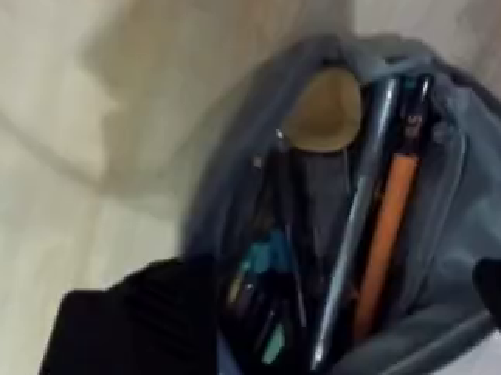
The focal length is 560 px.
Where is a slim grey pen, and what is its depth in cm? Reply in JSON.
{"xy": [386, 87], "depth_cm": 23.9}
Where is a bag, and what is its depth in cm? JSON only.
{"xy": [476, 211], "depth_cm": 22.8}
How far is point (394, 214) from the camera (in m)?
0.259
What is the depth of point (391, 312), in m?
0.274
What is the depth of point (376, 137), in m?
0.246
